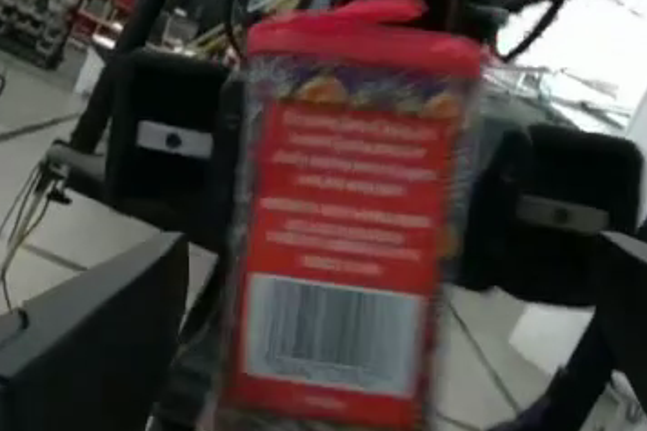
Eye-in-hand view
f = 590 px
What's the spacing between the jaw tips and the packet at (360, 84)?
3.2 centimeters
